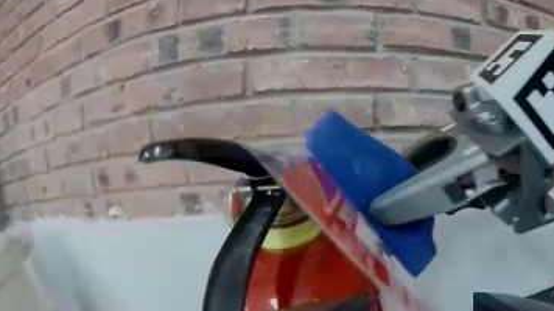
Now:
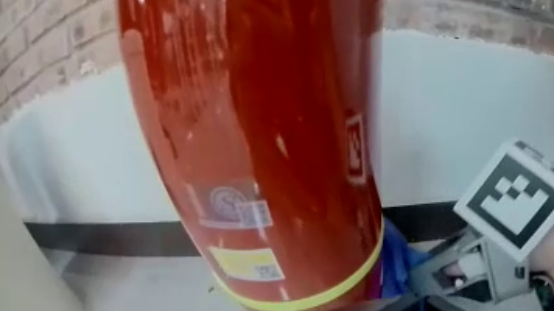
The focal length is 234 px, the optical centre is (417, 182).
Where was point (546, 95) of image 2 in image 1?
hidden
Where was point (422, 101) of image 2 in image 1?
hidden
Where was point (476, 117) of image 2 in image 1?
[458, 255]
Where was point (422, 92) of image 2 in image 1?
hidden
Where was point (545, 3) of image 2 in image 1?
hidden
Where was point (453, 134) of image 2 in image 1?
[440, 272]
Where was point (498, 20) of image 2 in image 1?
hidden
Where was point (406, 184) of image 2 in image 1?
out of view
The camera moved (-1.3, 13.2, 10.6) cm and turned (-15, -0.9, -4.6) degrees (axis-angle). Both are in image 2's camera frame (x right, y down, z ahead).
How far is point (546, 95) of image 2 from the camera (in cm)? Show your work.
In image 1: hidden, so can't triangulate
Depth by eye ≈ 37.0 cm
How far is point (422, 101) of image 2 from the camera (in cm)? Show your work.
In image 1: hidden, so can't triangulate
Depth by eye ≈ 32.6 cm
